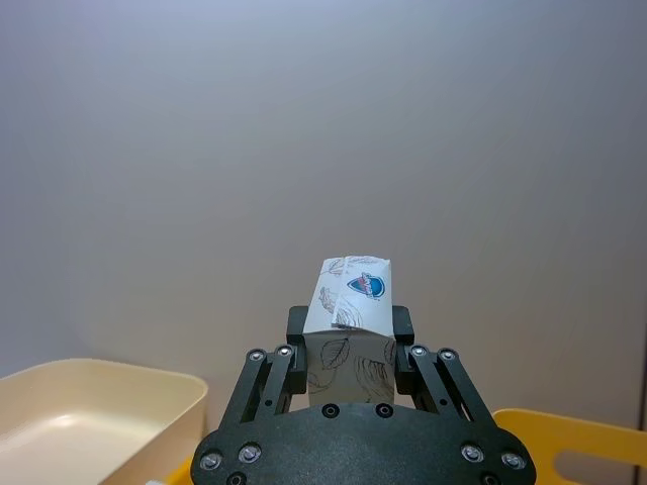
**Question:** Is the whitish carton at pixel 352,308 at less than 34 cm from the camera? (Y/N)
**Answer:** Y

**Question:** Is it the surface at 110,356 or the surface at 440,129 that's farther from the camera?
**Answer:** the surface at 110,356

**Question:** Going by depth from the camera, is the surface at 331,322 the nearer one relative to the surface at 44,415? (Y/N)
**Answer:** Y

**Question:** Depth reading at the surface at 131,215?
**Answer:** roughly 52.5 cm

